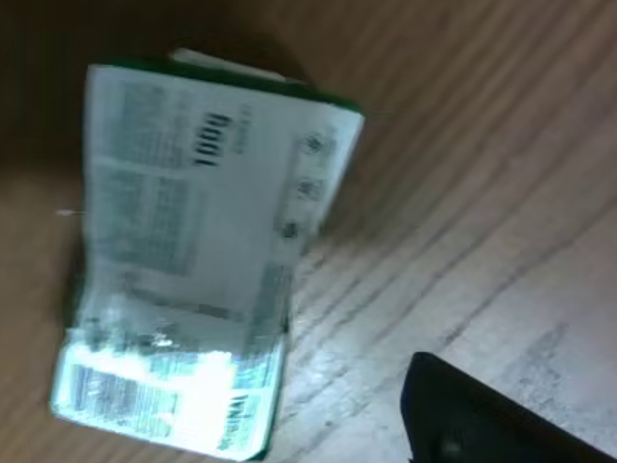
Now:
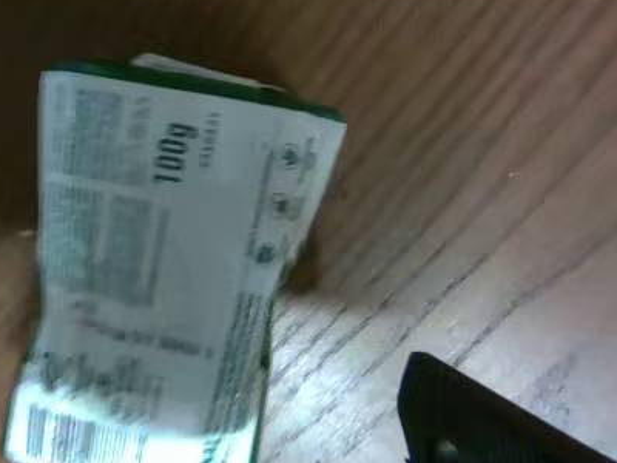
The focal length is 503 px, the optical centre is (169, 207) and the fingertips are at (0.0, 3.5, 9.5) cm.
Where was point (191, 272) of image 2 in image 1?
[224, 245]
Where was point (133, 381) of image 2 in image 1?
[171, 343]
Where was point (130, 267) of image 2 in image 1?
[170, 241]
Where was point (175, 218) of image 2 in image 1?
[211, 198]
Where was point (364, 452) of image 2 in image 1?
[371, 413]
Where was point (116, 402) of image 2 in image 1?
[154, 361]
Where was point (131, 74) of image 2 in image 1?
[173, 69]
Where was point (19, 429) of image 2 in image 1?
[65, 385]
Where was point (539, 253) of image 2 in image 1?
[534, 232]
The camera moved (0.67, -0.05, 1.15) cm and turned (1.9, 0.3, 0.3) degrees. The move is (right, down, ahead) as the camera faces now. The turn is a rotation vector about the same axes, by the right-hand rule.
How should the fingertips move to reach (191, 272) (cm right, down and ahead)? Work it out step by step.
In image 1: (224, 245)
Lens distortion: small
Without the rotation = (224, 245) rotated by (-1.9, -0.3, -0.3) degrees = (222, 262)
Parallax in x = 222 - 191 = 31 px
Pixels from centre = 222 - 169 = 53 px
Depth = (focal length × move right - pixels from centre × move ahead) / parallax = (503 × 0.67 - 53 × 1.15) / 31 = (337.01 - 60.95) / 31 = 276.06 / 31 = 8.9 cm
Right of the camera = (x - centre x) × depth / focal length = (191 - 169) × 8.9 / 503 = 0.4 cm
Down from the camera = (y - centre y) × depth / focal length = (272 - 207) × 8.9 / 503 = 1.2 cm
Offset = (right, down, depth) - fingertips = (0.4, 1.2, 8.9) - (0.0, 3.5, 9.5) = (0.4, -2.3, -0.6) cm
Would the fingertips close on that exact spot? no
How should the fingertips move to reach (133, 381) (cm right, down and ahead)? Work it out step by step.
In image 1: (171, 343)
Lens distortion: small
Without the rotation = (171, 343) rotated by (-1.9, -0.3, -0.3) degrees = (169, 361)
Parallax in x = 169 - 133 = 36 px
Pixels from centre = 169 - 169 = 0 px
Depth = (focal length × move right - pixels from centre × move ahead) / parallax = (503 × 0.67 - 0 × 1.15) / 36 = (337.01 - 0) / 36 = 337.01 / 36 = 9.4 cm
Right of the camera = (x - centre x) × depth / focal length = (133 - 169) × 9.4 / 503 = -0.7 cm
Down from the camera = (y - centre y) × depth / focal length = (381 - 207) × 9.4 / 503 = 3.3 cm
Offset = (right, down, depth) - fingertips = (-0.7, 3.3, 9.4) - (0.0, 3.5, 9.5) = (-0.7, -0.2, -0.1) cm
Would the fingertips close on that exact spot? yes
